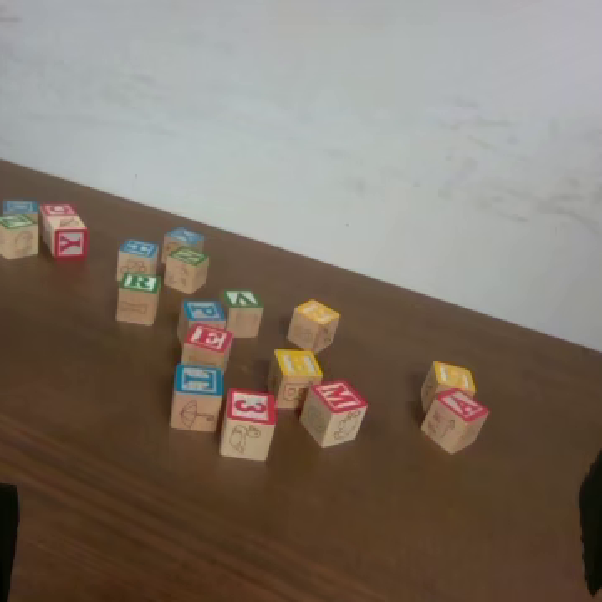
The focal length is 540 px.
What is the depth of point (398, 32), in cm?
51.7
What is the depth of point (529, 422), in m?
0.444
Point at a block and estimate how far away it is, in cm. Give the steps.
Location: (249, 423)
Opposite edges: (244, 457), (254, 392)
Size in pixels = sqrt((254 - 244)**2 + (457 - 392)**2) = 66 px
Physical size ~ 4.0 cm
Distance = focal length * physical size / size in pixels = 540 * 4.0 / 66 = 32.7 cm
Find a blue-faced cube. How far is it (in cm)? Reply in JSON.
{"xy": [137, 253], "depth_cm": 48.5}
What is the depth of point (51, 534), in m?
0.267
